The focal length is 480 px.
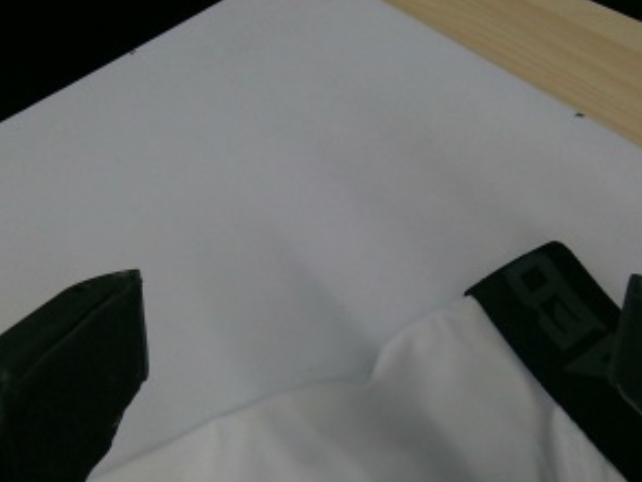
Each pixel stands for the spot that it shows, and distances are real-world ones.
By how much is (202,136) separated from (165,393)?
12.0 centimetres

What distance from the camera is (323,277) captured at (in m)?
0.173

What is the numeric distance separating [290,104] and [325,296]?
10.5 centimetres

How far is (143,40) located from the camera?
0.969 ft

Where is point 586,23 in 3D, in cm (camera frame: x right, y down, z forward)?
(14.5, -12.0, 25.9)

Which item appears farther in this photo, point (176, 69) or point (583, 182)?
point (176, 69)

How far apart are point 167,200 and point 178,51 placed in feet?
0.349

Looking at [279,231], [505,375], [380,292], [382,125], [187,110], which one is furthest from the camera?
[187,110]

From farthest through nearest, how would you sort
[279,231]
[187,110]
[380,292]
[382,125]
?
[187,110] > [382,125] > [279,231] > [380,292]

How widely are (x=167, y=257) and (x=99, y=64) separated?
0.168m

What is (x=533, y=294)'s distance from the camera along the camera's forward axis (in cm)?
14.8

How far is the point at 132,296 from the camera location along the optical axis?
7.7 centimetres

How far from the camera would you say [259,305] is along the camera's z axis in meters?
0.171

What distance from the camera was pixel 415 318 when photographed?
0.158 metres

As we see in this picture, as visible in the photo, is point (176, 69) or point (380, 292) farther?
point (176, 69)

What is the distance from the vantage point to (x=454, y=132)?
0.201 meters

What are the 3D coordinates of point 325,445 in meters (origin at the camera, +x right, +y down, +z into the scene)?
(0.001, 0.061, 0.139)

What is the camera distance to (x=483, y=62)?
0.222 metres

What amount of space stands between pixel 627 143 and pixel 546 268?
0.245ft

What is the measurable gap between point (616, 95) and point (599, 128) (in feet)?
0.177

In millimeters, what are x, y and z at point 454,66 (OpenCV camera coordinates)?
(63, -82, 223)

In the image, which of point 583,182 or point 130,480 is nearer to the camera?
point 130,480

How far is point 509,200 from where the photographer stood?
0.583 ft
